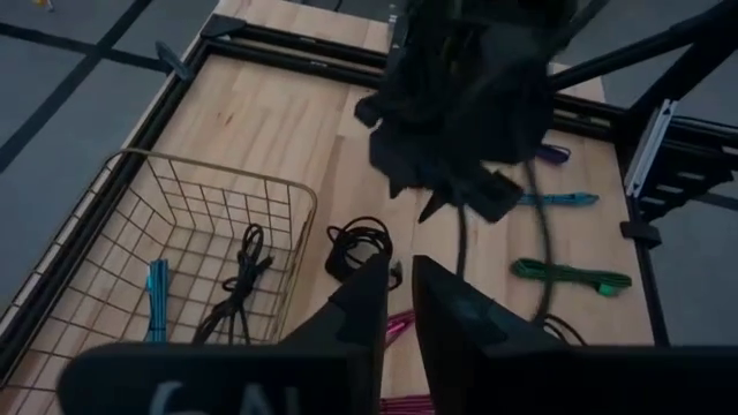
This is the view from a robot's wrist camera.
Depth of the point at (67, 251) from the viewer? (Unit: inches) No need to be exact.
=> Roughly 17 in.
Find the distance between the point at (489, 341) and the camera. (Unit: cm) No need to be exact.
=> Roughly 6 cm.
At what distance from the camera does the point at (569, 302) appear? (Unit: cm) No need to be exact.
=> Roughly 50 cm.
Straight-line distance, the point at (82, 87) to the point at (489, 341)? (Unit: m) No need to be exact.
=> Roughly 2.16 m.
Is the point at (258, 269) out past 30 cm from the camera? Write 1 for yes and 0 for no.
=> 1
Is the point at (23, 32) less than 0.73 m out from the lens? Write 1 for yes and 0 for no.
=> 0
